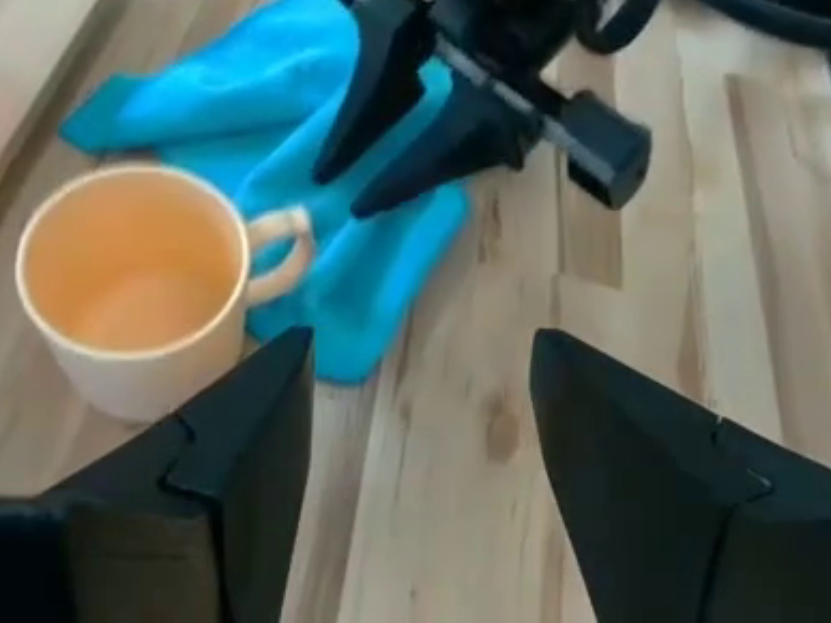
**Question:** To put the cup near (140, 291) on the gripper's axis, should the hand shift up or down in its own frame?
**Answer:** down

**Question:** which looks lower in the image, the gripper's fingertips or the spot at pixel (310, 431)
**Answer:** the spot at pixel (310, 431)

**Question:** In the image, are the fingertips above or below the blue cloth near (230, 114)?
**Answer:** below

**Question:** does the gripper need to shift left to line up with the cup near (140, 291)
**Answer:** yes

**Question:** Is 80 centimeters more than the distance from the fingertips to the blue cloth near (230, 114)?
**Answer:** yes

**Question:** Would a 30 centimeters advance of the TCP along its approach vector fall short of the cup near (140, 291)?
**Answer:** no

